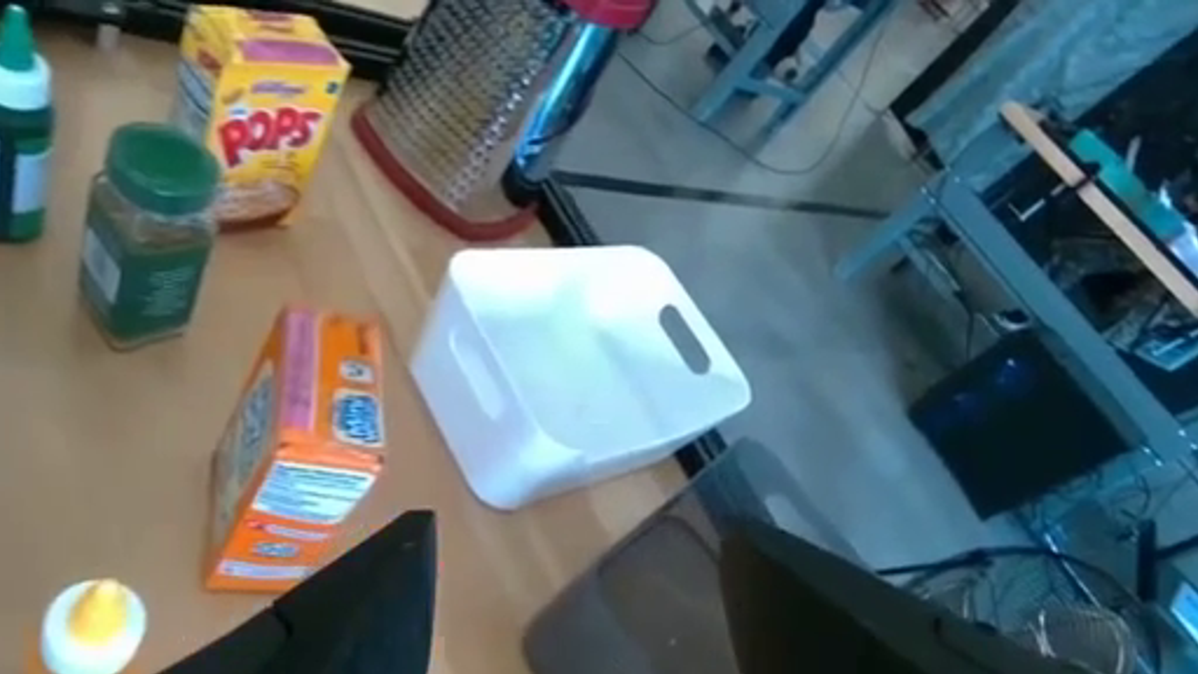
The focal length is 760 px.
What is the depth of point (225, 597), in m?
0.34
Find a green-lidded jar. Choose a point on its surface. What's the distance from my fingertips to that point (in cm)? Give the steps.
Where the fingertips would meet: at (590, 546), depth ≈ 10.9 cm
Green-lidded jar: at (148, 223), depth ≈ 32.7 cm
Forward = object depth - fingertip depth = 32.7 - 10.9 = 21.8 cm
Right of the fingertips ≈ -17.0 cm
Down from the fingertips ≈ -10.2 cm
Distance = sqrt(forward^2 + right^2 + down^2) = sqrt(21.8^2 + (-17.0)^2 + (-10.2)^2) = 29.5 cm
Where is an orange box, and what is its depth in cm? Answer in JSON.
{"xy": [298, 445], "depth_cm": 26.3}
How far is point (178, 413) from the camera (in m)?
0.38
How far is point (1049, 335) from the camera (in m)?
2.40
